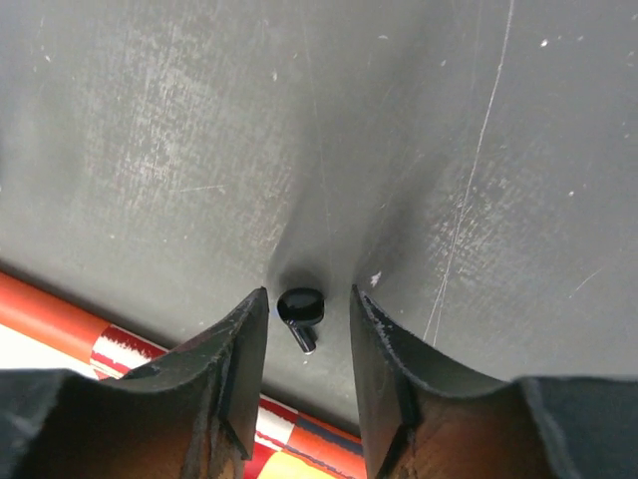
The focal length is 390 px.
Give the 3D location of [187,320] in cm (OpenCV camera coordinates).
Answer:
(-5.7, 3.4, 17.0)

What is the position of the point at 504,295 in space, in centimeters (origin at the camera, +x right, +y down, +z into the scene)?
(6.7, 1.9, 14.1)

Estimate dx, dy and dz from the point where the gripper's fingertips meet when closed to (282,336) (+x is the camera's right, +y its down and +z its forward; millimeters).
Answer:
(-12, 20, 16)

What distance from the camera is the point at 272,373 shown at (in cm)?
17.5

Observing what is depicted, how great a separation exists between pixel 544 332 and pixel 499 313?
18 mm

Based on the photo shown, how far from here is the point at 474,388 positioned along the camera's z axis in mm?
61

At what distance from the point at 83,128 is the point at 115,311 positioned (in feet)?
0.26

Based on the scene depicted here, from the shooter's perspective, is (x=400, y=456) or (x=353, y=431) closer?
(x=400, y=456)

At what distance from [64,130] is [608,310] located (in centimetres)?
20.7

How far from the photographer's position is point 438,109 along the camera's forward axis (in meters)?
0.12

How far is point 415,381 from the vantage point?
6.5 cm

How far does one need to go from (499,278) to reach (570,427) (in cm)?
11.6

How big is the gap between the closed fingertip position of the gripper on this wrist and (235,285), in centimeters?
3.1

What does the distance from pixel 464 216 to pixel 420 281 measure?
29mm

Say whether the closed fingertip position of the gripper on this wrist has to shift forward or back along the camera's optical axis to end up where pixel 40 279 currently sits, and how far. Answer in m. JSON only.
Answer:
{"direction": "forward", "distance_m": 0.025}

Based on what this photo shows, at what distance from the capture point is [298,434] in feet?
0.55

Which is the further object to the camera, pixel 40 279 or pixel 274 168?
pixel 40 279

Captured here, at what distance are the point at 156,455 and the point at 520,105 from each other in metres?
0.12

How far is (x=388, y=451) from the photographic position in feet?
0.23

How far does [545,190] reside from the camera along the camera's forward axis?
0.12 meters

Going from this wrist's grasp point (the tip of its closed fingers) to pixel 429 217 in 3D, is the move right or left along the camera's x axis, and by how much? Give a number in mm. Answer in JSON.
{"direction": "right", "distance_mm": 41}

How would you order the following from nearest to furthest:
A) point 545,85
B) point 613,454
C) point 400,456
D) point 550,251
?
point 613,454, point 400,456, point 545,85, point 550,251

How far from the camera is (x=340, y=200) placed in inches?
5.35

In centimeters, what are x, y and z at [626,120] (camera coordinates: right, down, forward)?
(8.9, -3.5, 11.2)

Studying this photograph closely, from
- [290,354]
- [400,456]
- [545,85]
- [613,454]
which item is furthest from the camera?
[290,354]

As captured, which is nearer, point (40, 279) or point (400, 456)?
point (400, 456)

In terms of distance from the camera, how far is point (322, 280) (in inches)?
5.92
